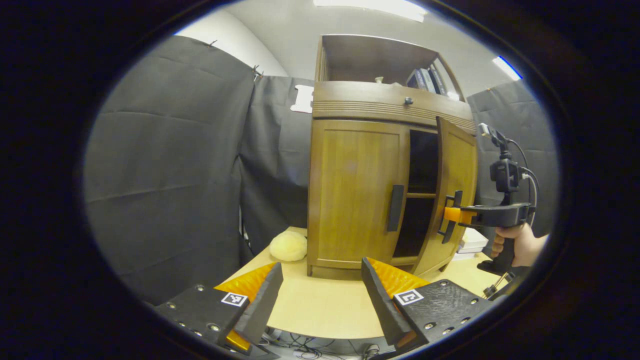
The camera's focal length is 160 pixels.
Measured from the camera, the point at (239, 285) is 0.081 metres away.
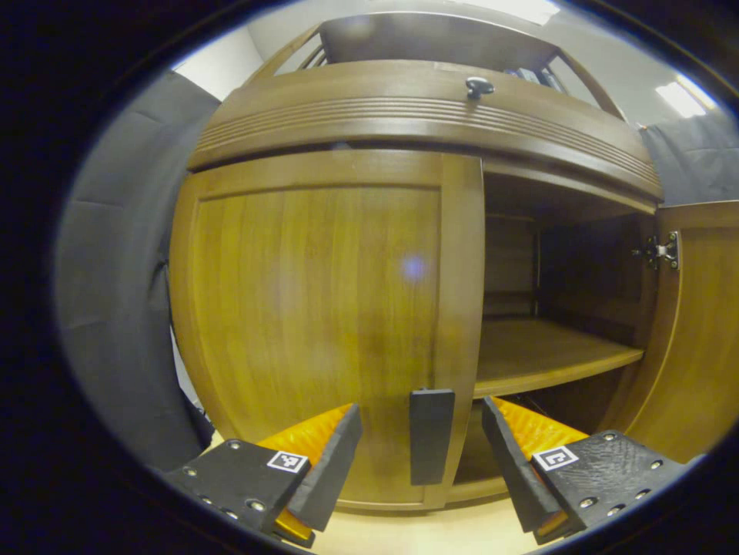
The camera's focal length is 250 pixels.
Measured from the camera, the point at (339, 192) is 0.162 metres away.
